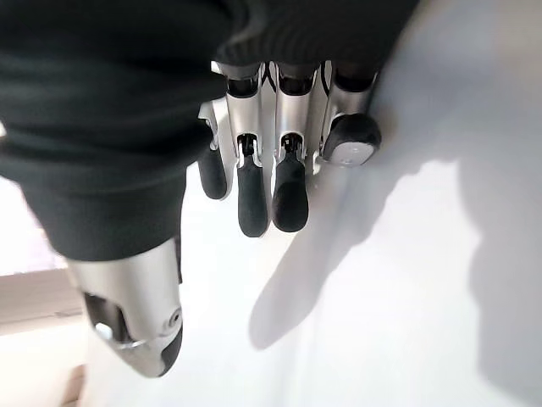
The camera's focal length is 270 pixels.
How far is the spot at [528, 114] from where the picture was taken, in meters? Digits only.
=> 0.089
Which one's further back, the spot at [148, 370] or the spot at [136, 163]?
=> spot at [148, 370]
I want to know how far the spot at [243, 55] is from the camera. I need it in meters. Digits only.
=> 0.072
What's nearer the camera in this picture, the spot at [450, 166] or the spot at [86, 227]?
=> spot at [86, 227]
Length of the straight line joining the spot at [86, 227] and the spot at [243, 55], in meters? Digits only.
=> 0.062
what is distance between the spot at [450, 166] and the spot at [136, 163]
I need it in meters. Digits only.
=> 0.110
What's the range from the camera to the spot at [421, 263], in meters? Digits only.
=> 0.106
